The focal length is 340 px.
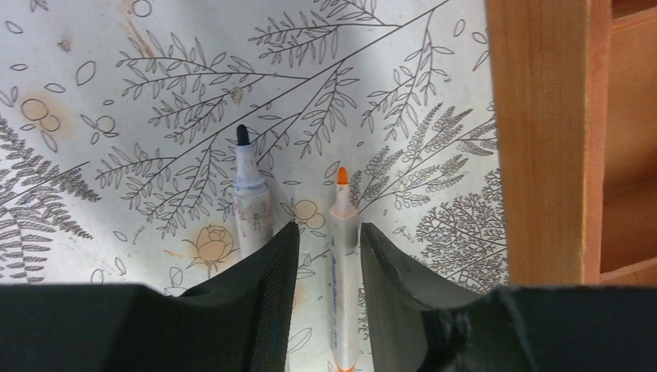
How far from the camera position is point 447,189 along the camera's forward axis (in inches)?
6.06

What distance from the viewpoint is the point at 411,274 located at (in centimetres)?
8.7

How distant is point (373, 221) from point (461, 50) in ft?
0.264

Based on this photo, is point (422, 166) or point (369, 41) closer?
point (369, 41)

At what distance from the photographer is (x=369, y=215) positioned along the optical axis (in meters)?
0.154

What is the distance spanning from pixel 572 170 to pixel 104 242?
18.3 cm

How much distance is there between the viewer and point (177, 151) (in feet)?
0.441

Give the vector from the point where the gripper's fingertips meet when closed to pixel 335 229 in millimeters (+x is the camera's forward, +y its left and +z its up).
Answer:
(3, -3, 1)

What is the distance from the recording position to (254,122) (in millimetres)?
134

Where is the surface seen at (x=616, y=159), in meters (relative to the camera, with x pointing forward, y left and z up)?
(0.155, -0.133, 0.014)

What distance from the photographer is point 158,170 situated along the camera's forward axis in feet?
0.447

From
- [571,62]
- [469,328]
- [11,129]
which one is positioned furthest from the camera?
[11,129]

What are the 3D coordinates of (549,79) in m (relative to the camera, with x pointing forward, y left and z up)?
(0.106, -0.070, 0.035)

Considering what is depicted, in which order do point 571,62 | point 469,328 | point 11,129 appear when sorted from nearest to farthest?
1. point 469,328
2. point 571,62
3. point 11,129

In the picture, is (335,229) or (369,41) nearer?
(369,41)

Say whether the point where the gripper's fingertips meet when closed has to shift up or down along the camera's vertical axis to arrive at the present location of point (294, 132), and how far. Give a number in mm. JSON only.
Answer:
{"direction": "up", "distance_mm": 42}

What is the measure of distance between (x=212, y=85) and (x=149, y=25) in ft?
0.094

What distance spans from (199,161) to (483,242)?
0.139 metres

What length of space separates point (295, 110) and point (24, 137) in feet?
0.340

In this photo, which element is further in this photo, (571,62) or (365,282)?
(365,282)

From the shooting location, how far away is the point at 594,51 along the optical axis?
0.089 meters

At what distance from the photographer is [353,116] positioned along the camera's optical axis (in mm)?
137

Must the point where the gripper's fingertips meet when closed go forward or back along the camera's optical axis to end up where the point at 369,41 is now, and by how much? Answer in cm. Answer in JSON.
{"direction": "back", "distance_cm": 2.1}

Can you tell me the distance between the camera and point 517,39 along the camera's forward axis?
0.116 metres

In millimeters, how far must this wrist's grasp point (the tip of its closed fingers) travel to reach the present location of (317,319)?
54

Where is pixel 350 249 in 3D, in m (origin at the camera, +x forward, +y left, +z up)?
(0.155, -0.009, -0.027)
